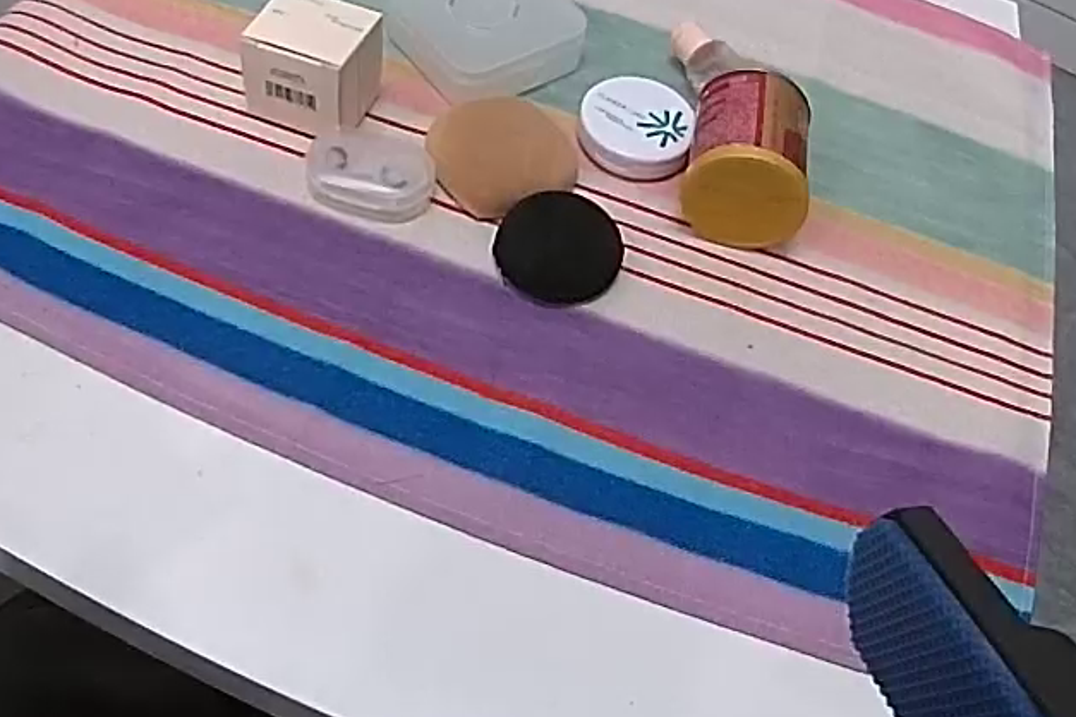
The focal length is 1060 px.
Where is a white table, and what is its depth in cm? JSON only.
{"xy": [398, 633], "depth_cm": 34.4}
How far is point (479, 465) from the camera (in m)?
0.387
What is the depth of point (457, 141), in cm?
47.9
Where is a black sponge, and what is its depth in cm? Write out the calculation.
Position in the image: (556, 247)
Edges: (491, 249), (623, 249)
Size in the image = 623 - 491 = 132 px
Real size ≈ 5.6 cm
Distance = focal length · real size / size in the image = 1060 · 5.6 / 132 = 45.0 cm
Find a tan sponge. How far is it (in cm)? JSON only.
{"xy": [496, 156], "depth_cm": 47.1}
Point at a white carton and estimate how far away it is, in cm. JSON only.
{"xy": [313, 54], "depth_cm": 45.7}
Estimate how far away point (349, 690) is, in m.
0.331
